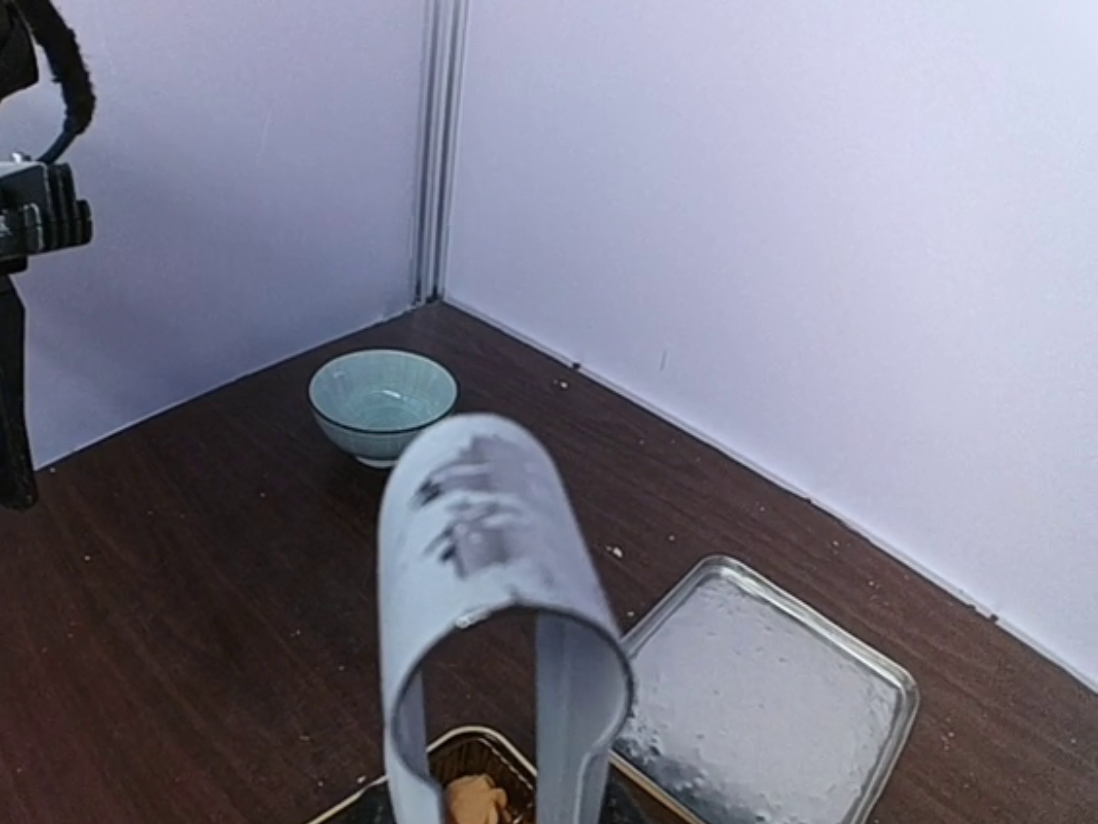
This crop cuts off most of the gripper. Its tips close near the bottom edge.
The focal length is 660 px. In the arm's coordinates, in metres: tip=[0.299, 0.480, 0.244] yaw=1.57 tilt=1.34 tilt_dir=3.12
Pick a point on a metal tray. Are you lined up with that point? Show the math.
Metal tray: at (768, 727)
Going straight down, the gripper lands at: (496, 813)
Gap right in the image ≈ 0.186 m
Gap up in the image ≈ 0.140 m
Image right, in the arm's axes = (cos(yaw), sin(yaw)) = (cos(1.57), sin(1.57)) = (0.001, 1.000)
Image up, in the arm's axes = (-sin(yaw), cos(yaw)) = (-1.000, 0.001)
Move = gap right × image right + gap up × image up = 0.186 × (0.001, 1.000) + 0.140 × (-1.000, 0.001) = (-0.140, 0.186) m
Target = tip + move = (0.299, 0.480) + (-0.140, 0.186) = (0.159, 0.666) m
Distance to move = √((-0.140)² + 0.186²) = 0.233 m
Lined up (within 0.02 m)? 0.233 ≥ 0.02, so no
